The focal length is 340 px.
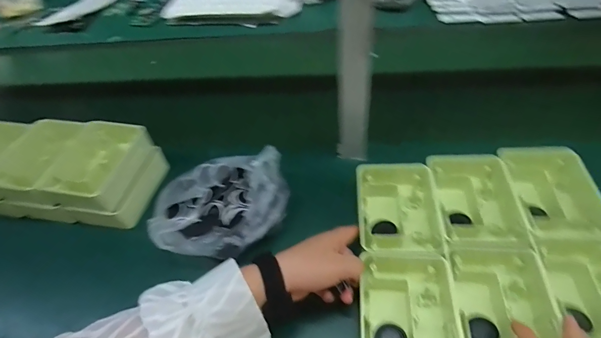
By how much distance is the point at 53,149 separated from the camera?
0.55 metres

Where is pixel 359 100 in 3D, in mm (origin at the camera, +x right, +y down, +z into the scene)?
(86, -99, 493)

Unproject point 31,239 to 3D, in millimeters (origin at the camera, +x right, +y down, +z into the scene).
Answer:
(-470, 124, 596)

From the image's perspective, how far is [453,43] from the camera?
2.885 feet

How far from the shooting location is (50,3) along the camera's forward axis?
1.40 m

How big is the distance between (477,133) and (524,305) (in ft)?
1.17

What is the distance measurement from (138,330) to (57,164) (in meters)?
0.36

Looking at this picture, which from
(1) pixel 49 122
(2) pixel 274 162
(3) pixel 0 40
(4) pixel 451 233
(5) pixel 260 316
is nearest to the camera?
(5) pixel 260 316

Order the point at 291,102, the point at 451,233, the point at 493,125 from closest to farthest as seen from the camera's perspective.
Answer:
the point at 451,233 → the point at 493,125 → the point at 291,102

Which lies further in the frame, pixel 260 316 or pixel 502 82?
pixel 502 82

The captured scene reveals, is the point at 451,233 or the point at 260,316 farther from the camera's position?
the point at 451,233

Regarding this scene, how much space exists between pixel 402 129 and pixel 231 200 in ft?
1.24

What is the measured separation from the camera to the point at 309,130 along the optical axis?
921mm

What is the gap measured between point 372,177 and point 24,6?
138.6 cm

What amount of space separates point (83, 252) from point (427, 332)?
592 mm

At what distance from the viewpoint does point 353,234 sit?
1.473 feet

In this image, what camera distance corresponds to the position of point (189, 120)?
74.0 centimetres

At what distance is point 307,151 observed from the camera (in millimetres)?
946

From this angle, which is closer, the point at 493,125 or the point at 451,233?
the point at 451,233

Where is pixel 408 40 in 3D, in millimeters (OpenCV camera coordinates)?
(285, -338, 900)

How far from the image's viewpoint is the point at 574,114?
588mm

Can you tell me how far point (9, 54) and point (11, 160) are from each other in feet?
2.31

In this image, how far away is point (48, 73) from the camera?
3.600 feet
